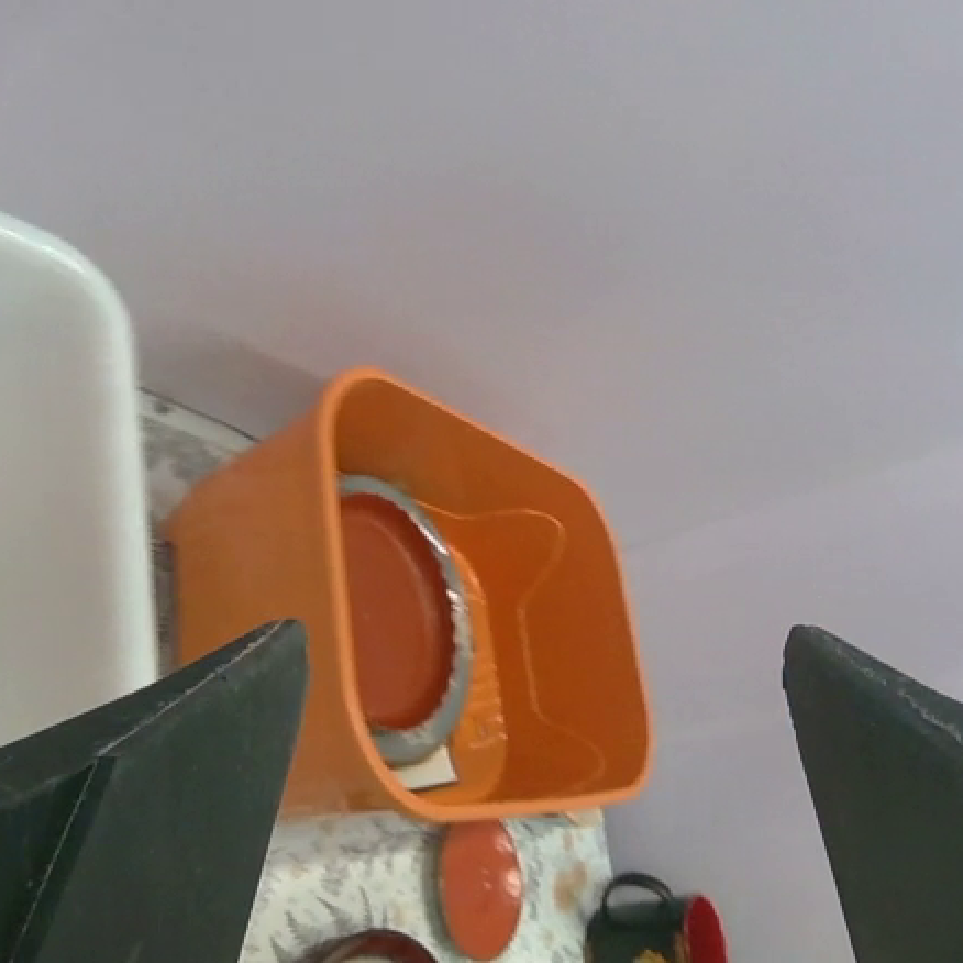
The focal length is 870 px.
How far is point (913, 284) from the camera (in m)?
0.649
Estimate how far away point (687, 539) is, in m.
1.050
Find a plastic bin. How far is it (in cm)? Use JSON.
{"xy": [552, 737], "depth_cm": 77.5}
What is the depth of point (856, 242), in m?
0.588
